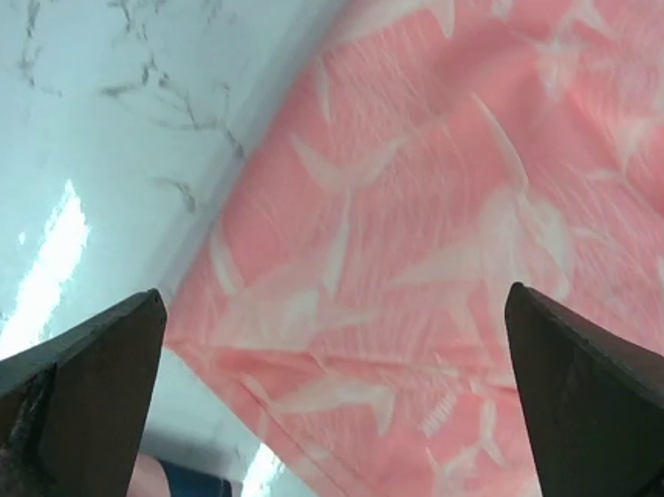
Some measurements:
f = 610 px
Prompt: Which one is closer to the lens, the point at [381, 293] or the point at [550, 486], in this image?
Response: The point at [550, 486]

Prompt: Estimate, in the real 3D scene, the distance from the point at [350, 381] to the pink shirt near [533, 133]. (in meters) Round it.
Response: 0.14 m

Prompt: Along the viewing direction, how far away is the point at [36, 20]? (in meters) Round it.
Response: 0.22 m

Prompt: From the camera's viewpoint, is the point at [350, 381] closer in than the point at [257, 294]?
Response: No

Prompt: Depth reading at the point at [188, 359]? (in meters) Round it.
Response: 0.26 m

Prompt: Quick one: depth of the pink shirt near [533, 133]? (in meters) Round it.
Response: 0.26 m

